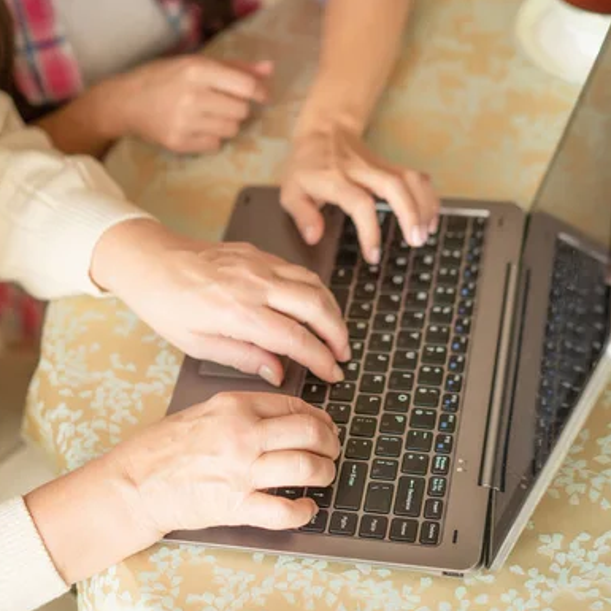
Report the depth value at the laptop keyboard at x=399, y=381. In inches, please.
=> roughly 52.3 inches
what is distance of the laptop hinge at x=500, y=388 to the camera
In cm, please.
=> roughly 131.1 centimeters
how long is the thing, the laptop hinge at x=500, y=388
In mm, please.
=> roughly 172 millimeters
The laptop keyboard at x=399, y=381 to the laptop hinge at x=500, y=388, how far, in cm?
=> roughly 8.1 centimeters
